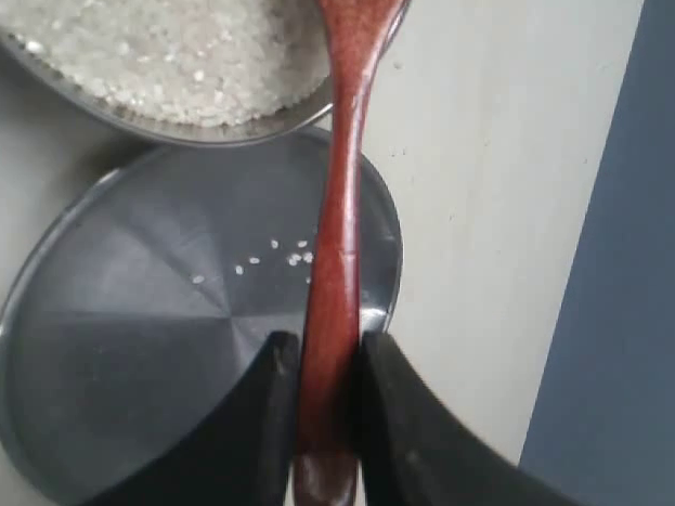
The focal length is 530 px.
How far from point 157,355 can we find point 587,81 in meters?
0.345

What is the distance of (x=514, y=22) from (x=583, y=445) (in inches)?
17.30

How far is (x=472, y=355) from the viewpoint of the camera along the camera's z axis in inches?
17.57

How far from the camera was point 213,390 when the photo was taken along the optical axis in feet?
0.891

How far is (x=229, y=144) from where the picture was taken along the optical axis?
152mm

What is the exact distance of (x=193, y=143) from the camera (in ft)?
0.480

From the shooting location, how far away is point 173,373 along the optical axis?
25.3 centimetres

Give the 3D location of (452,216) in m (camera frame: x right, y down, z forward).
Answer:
(0.075, -0.024, 0.349)

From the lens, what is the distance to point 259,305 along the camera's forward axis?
0.883ft

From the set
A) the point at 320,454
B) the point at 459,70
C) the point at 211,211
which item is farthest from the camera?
the point at 459,70

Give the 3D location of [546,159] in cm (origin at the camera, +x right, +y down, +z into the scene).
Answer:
(15.4, -6.9, 39.5)

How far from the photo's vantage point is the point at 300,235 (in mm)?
266

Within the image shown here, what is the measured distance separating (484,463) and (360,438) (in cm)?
4.4

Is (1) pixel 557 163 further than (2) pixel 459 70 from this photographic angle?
Yes

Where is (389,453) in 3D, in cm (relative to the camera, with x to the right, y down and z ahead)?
(0.7, 2.8, 7.7)

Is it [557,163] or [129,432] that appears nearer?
[129,432]

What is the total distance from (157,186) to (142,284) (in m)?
0.045

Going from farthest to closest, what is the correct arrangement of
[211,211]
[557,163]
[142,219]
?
[557,163], [211,211], [142,219]

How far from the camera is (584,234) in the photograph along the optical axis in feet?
1.580

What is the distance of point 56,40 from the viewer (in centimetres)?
12.5

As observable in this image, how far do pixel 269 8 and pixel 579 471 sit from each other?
22.92 inches

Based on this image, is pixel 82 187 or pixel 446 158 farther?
pixel 446 158

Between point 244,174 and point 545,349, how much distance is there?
417 mm
